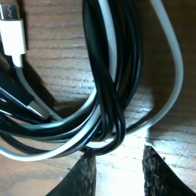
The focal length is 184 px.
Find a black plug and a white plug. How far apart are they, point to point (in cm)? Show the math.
Black plug: at (10, 89), depth ≈ 9.8 cm
White plug: at (10, 25), depth ≈ 8.9 cm
Difference across the image ≈ 3.1 cm
Depth difference = 9.8 − 8.9 = 0.9 cm
Total distance = √(difference across the image² + depth difference²) = √(3.1² + 0.9²) = 3.2 cm
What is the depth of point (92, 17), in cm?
7.6
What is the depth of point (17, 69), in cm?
10.0
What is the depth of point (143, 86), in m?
0.09
